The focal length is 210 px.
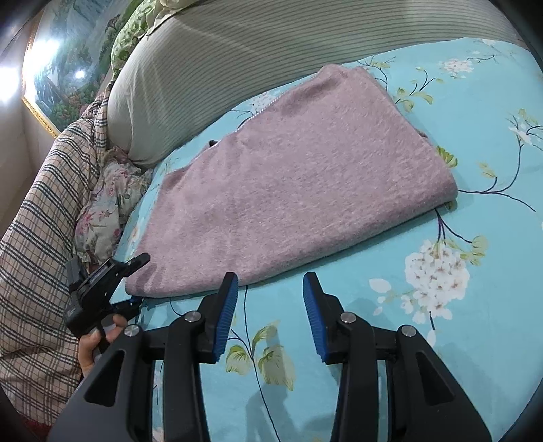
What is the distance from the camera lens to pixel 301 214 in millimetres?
184

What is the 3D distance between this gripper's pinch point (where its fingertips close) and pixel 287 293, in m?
0.051

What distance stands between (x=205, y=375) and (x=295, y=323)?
0.114 m

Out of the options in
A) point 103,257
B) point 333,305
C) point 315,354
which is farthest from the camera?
point 103,257

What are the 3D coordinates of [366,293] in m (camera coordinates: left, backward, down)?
(-0.064, -0.124, 0.046)

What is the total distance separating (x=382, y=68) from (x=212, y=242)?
37.8 cm

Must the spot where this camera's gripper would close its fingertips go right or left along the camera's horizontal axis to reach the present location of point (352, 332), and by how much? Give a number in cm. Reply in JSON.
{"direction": "right", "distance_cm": 2.9}

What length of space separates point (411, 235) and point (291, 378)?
135mm

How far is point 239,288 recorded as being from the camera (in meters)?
0.207

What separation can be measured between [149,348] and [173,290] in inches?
7.64

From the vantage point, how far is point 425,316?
88 mm

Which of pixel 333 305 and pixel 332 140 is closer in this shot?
pixel 333 305

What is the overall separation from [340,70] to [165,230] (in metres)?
0.378

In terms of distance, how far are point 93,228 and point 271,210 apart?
0.665 m

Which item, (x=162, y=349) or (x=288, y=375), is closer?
(x=162, y=349)

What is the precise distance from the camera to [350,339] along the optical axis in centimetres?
6.3

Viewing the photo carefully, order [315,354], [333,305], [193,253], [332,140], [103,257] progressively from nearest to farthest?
[333,305], [315,354], [332,140], [193,253], [103,257]

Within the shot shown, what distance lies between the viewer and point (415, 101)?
0.565 feet

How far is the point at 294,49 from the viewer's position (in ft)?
1.033

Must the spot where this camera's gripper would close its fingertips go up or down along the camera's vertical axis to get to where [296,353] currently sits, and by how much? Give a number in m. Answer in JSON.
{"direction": "down", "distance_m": 0.060}

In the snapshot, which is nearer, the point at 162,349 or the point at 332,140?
the point at 162,349

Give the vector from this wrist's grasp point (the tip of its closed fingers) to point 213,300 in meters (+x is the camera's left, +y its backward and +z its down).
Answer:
(0.027, 0.040, -0.001)

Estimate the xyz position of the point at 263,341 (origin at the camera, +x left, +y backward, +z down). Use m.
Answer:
(0.006, -0.158, 0.100)

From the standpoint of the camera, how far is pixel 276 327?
0.523 ft

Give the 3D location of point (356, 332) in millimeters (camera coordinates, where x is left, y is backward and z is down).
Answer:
(-32, -65, 40)

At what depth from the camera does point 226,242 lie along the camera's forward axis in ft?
0.747

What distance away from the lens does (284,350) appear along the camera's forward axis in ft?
0.466
